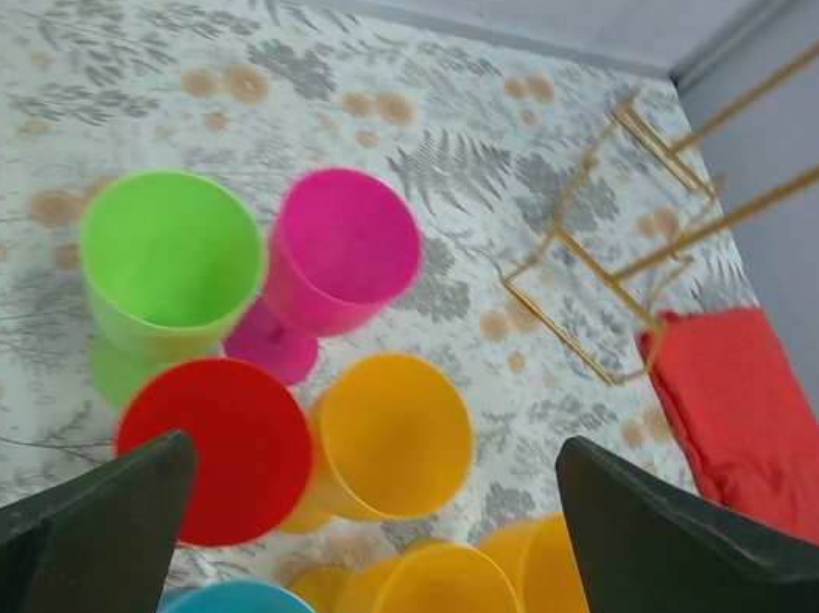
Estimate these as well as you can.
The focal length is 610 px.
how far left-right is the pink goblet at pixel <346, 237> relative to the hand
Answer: Probably 1.9 centimeters left.
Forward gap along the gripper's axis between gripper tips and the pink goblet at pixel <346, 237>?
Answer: Close to 22.2 centimeters.
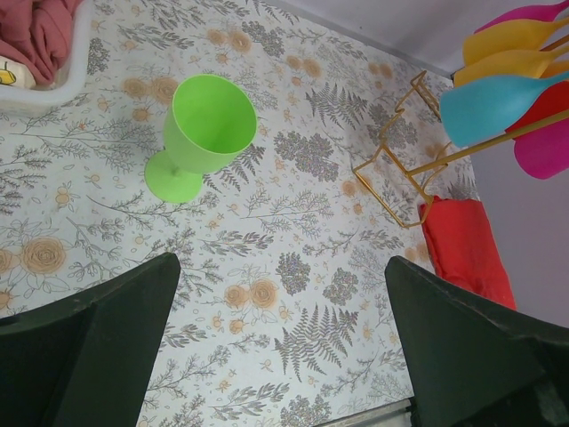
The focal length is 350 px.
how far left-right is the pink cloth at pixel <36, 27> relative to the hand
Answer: Probably 22.4 centimeters left.
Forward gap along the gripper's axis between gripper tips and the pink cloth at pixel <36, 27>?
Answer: Close to 25.4 centimeters.
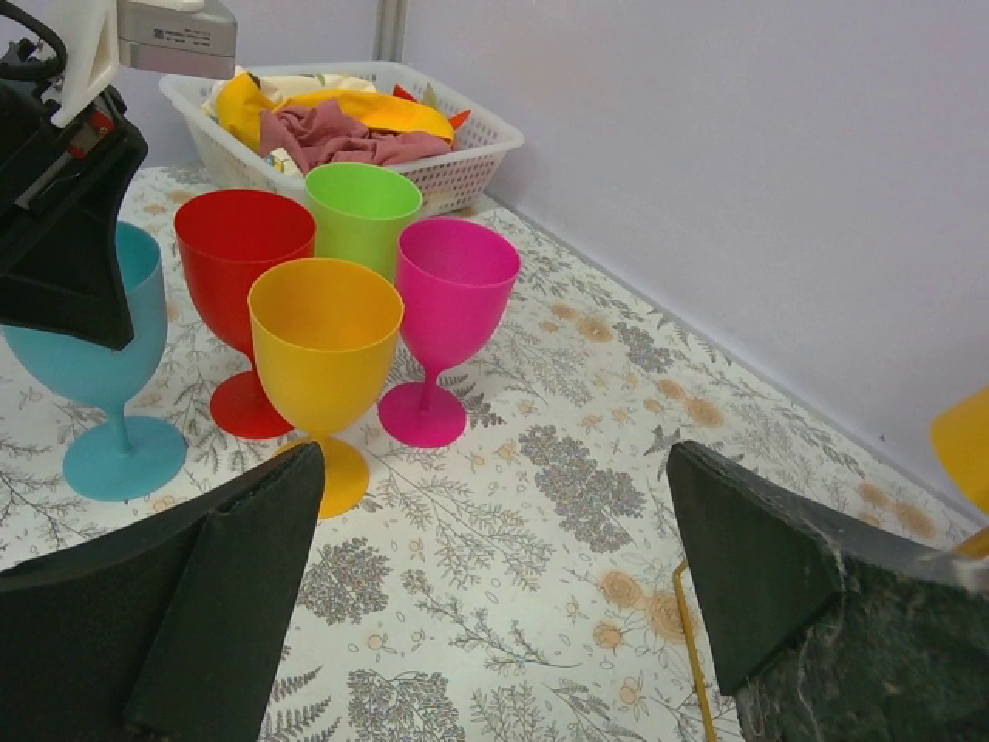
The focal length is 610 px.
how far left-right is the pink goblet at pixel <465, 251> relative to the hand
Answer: Probably 2.5 centimeters left.
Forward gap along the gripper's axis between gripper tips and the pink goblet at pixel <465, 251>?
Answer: Close to 27.7 centimeters.
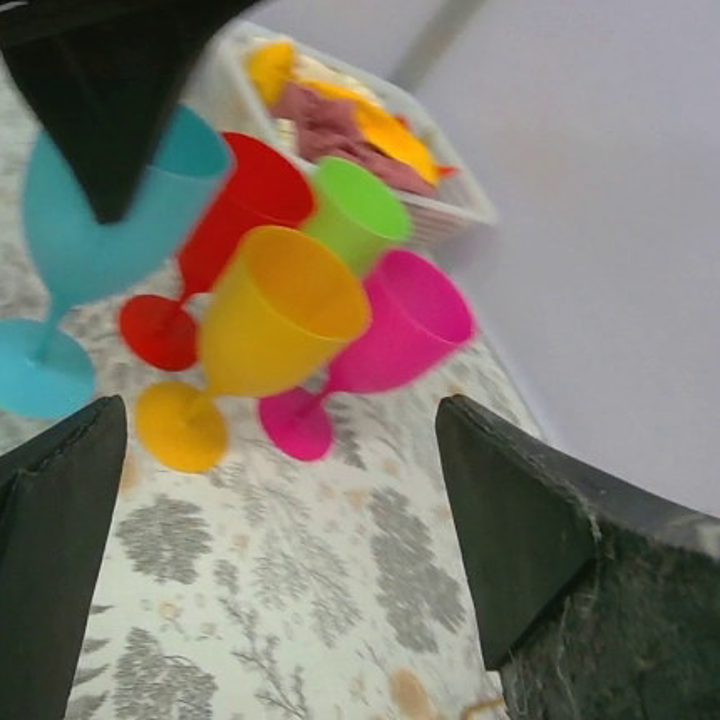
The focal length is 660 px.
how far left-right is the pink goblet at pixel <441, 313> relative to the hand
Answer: Probably 11.2 centimeters right.
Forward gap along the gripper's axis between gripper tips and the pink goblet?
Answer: Close to 22.9 centimeters.
